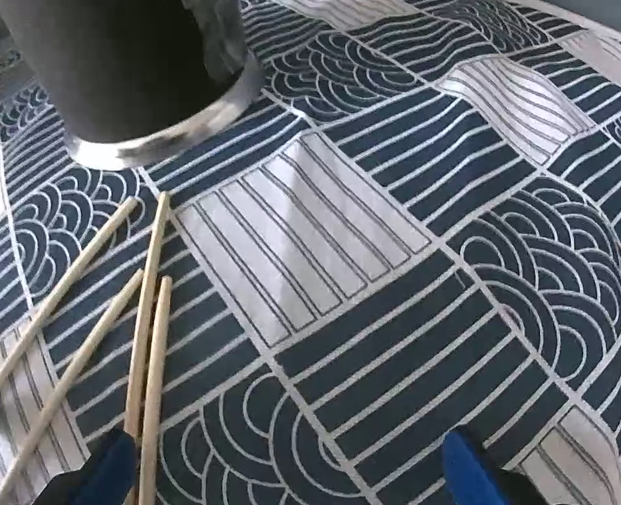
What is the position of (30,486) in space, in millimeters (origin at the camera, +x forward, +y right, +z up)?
(105, -103, -82)

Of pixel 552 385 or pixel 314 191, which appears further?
pixel 314 191

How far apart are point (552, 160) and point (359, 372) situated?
0.14 meters

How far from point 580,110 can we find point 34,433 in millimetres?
312

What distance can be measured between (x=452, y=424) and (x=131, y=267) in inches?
5.12

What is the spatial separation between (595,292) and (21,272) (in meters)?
0.25

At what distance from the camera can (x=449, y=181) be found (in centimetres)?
16.3

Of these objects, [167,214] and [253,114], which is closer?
[167,214]

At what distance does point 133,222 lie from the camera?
0.536ft

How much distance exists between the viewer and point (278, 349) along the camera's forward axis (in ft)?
0.42

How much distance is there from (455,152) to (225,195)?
4.03 inches

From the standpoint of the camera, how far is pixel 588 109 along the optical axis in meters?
0.19

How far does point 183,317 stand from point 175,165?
78 mm

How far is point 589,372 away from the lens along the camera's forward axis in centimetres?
11.7

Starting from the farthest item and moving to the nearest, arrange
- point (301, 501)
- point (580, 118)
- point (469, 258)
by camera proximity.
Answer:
point (580, 118) > point (469, 258) > point (301, 501)

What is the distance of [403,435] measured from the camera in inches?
4.42

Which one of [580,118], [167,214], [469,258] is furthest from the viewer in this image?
[580,118]

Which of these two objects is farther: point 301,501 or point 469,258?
point 469,258

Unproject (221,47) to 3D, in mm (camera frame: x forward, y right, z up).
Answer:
(168, -38, 95)

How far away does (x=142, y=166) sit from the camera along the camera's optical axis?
181mm

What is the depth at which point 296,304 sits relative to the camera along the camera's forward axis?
13.8 cm

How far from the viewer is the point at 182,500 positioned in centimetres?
10.4

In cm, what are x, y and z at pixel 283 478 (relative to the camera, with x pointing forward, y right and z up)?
(10.8, -0.7, -6.6)
